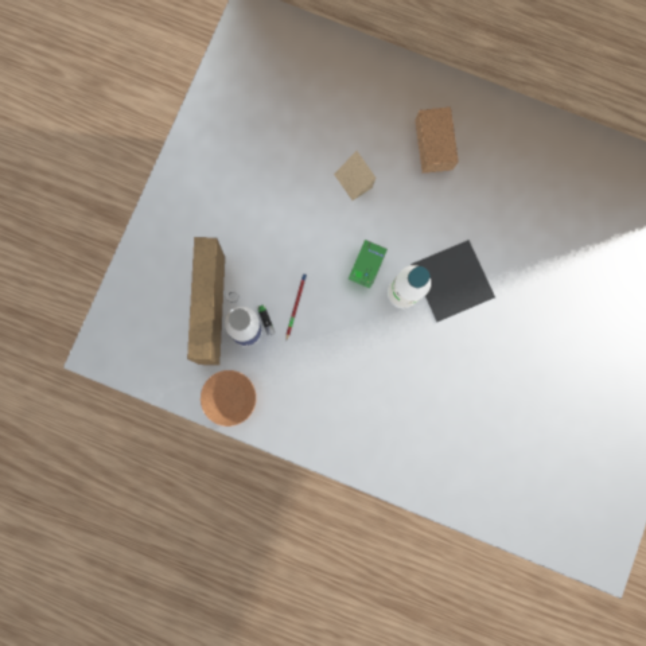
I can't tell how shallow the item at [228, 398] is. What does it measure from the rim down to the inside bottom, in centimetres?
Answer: 3.5
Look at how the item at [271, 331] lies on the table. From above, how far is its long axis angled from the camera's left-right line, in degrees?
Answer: 68
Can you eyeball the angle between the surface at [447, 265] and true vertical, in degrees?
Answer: 90
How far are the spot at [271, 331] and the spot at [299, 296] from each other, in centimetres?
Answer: 7.4
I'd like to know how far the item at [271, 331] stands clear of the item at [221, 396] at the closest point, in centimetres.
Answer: 7.8
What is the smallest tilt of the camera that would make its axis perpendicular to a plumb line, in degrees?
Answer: 82
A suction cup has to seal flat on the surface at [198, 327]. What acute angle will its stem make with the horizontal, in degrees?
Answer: 90
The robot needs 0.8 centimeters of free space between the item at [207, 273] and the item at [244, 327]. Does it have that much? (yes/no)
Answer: yes
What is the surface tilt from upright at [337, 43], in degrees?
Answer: 90
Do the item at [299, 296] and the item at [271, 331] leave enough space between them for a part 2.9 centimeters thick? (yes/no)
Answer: no
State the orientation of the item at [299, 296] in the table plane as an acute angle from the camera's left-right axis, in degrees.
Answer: 75
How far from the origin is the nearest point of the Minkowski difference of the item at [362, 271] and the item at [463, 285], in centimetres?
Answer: 4.6
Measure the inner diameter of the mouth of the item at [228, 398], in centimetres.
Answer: 8.5
